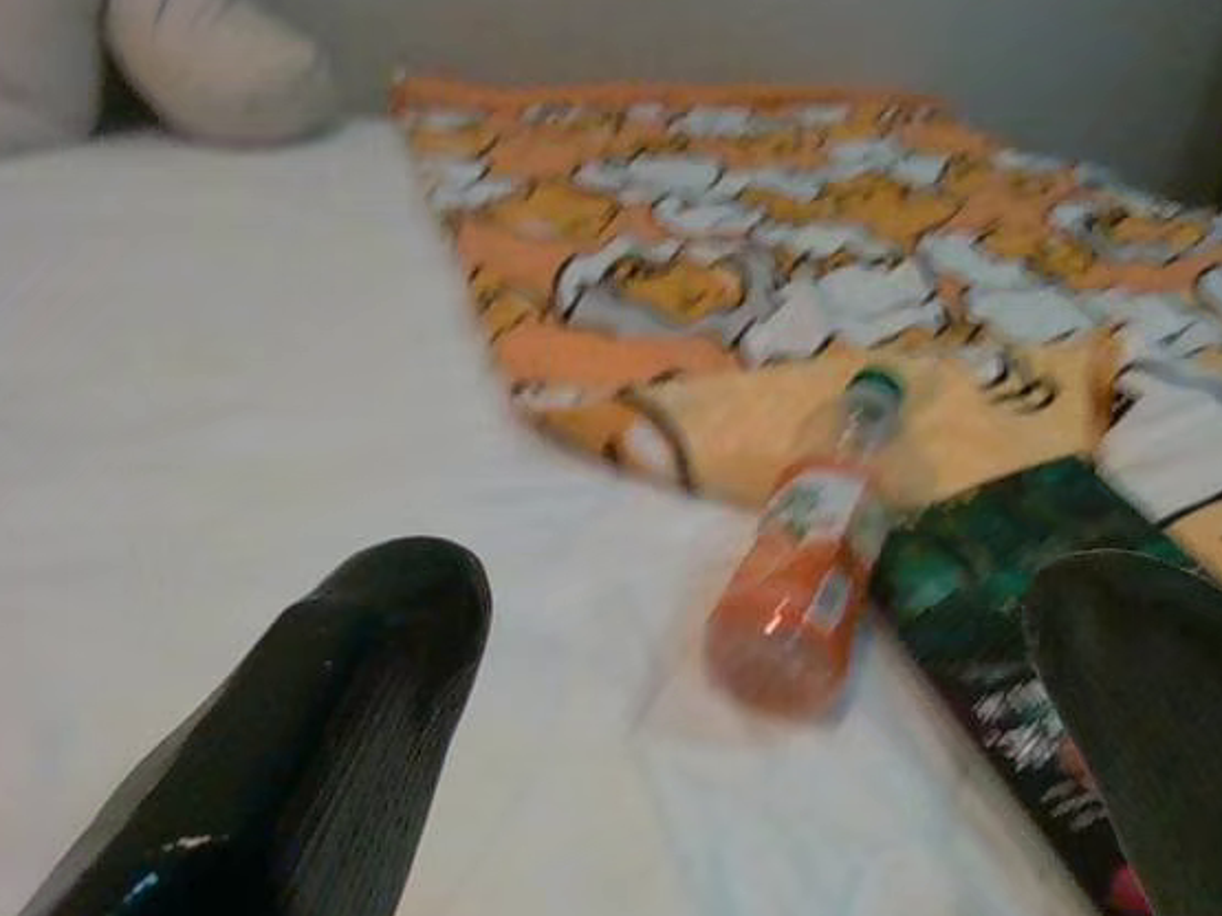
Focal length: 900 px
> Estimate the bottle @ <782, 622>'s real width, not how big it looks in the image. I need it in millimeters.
Maybe 47 millimeters.
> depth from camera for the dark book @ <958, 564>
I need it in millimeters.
Somewhere near 383 millimeters.
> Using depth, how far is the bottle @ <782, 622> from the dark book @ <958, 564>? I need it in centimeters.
Just about 10.8 centimeters.
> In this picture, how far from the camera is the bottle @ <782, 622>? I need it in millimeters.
The depth is 314 millimeters.
